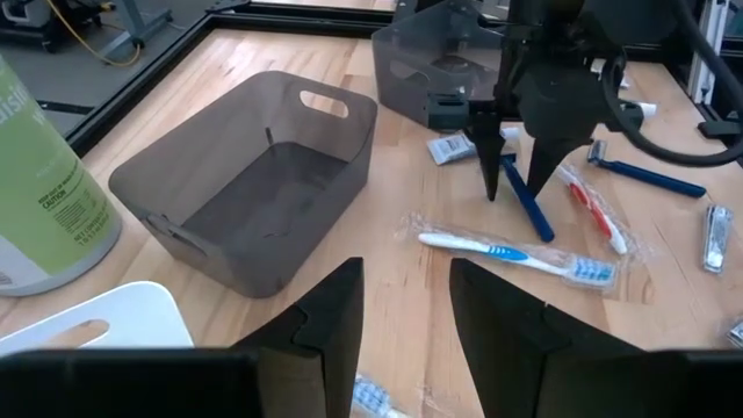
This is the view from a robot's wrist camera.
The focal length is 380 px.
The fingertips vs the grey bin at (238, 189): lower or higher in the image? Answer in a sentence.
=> In the image, the fingertips appear lower than the grey bin at (238, 189).
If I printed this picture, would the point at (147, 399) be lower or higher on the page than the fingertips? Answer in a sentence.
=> The point at (147, 399) is lower in the picture.
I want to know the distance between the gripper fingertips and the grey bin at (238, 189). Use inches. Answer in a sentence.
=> The gap between the jaw tips and the grey bin at (238, 189) is about 12.0 inches.
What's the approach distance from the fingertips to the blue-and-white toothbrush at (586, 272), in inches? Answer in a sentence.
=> In the gripper's forward direction, the gap from the tips to the blue-and-white toothbrush at (586, 272) measures 6.8 inches.
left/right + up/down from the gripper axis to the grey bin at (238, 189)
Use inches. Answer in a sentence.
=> Aligning the claw with the grey bin at (238, 189) in the gripper's own frame takes 5.8 inches to the left and 2.0 inches down.
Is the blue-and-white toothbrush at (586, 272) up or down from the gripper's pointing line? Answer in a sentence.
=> In the end effector's frame, pointing straight at the blue-and-white toothbrush at (586, 272) requires the gripper to move down.
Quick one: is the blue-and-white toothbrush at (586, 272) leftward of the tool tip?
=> nope
